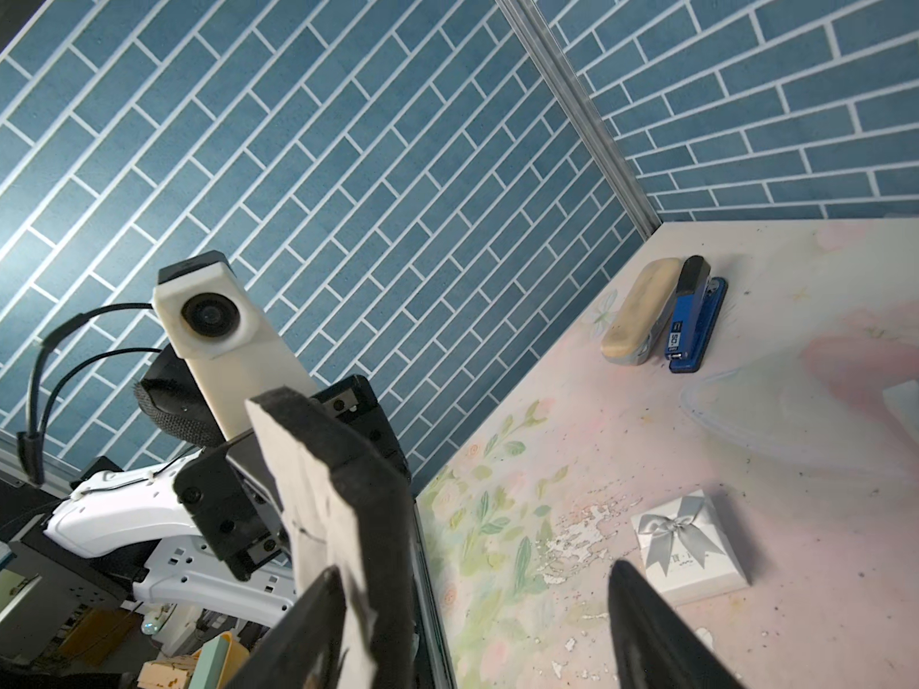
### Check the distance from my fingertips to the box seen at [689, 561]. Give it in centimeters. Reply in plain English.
Distance from the fingertips to the box seen at [689, 561]: 32.3 cm.

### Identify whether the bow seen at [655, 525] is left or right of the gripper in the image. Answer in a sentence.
With the gripper as reference, the bow seen at [655, 525] sits to the right.

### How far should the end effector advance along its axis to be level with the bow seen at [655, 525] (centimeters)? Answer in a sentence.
The gripper's remaining advance to be level with the bow seen at [655, 525] is 19.9 cm.

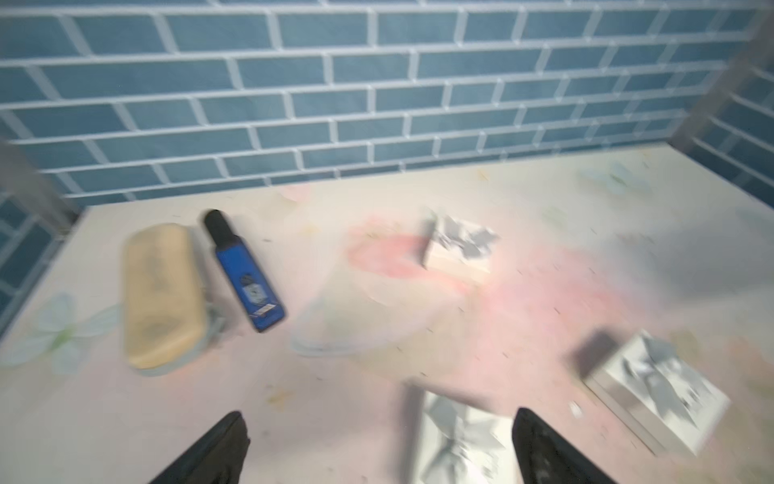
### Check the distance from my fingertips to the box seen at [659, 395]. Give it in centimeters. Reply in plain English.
Distance from the fingertips to the box seen at [659, 395]: 27.9 cm.

